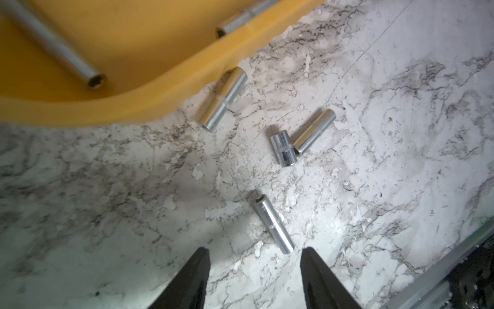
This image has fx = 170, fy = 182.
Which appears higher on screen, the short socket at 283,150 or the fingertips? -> The short socket at 283,150 is higher in the picture.
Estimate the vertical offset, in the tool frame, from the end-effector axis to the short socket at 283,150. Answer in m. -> Move the gripper 0.034 meters up.
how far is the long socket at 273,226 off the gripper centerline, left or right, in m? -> Maybe 0.016 meters right.
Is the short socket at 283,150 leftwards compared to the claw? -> No
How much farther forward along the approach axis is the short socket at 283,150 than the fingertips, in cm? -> The short socket at 283,150: 5.5 centimeters.
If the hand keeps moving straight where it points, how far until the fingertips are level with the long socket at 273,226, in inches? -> Around 1.1 inches to go.
